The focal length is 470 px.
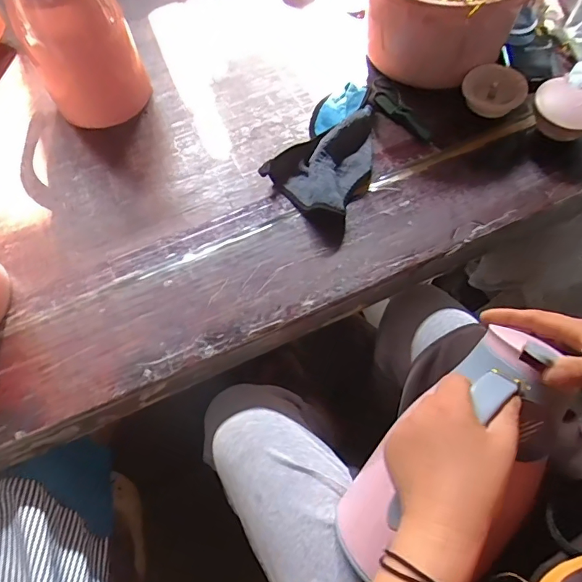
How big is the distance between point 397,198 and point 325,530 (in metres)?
0.386

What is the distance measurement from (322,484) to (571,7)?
0.735 metres

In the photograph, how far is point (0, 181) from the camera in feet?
2.118

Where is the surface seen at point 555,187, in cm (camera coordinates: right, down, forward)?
(32.3, -12.6, 56.9)

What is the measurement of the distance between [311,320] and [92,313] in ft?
0.817

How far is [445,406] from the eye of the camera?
32.3cm

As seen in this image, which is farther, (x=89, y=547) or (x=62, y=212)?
(x=62, y=212)

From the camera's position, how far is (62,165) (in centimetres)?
63.2

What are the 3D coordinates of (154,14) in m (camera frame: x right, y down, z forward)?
(-0.234, -0.475, 0.800)

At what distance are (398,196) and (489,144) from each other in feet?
0.511

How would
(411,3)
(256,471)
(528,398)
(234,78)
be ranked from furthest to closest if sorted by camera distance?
(234,78), (411,3), (256,471), (528,398)

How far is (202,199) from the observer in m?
0.597

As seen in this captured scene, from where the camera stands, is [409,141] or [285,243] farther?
[409,141]

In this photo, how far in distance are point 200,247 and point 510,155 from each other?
42.0 cm

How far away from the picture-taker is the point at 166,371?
0.491 m

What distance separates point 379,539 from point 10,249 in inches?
21.34

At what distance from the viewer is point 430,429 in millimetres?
317

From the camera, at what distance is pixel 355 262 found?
1.776 ft

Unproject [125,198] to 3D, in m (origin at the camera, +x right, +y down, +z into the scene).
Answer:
(-0.214, -0.121, 0.604)

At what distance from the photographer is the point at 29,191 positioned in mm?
619

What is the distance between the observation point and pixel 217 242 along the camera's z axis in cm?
56.6

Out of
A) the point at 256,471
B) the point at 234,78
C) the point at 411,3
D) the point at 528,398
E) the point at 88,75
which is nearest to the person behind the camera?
the point at 528,398

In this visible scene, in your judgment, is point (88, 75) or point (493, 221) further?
point (88, 75)
